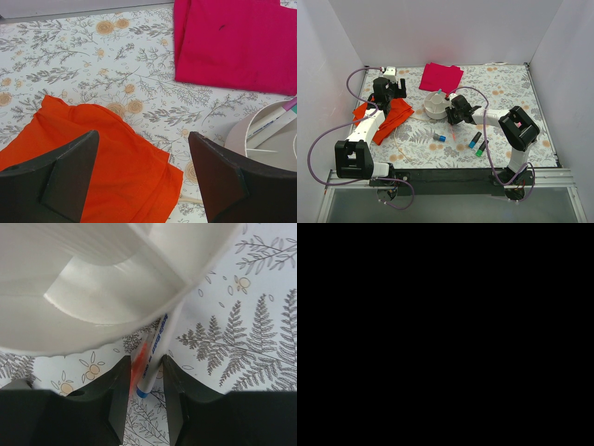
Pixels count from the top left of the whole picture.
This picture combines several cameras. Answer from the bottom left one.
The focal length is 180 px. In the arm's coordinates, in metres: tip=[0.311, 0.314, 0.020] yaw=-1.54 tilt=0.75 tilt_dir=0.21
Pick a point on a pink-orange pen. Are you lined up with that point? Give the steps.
Pink-orange pen: at (138, 362)
Where the gripper would land if lowered straight down: (146, 360)
Offset right in the picture: about -0.008 m
Offset up in the picture: about -0.004 m
Picture right, in the arm's axes = (cos(yaw), sin(yaw)) = (cos(-1.54), sin(-1.54)) = (0.031, -1.000)
Picture up, in the arm's axes = (-sin(yaw), cos(yaw)) = (1.000, 0.031)
Move = offset right * picture right + offset up * picture up = -0.008 * (0.031, -1.000) + (-0.004) * (1.000, 0.031) = (-0.004, 0.008) m
Goal = tip + move = (0.311, 0.314) + (-0.004, 0.008) = (0.307, 0.322) m
Length of the move = sqrt((-0.004)^2 + 0.008^2) = 0.009 m
Lined up (within 0.02 m)? 0.009 < 0.02, so yes
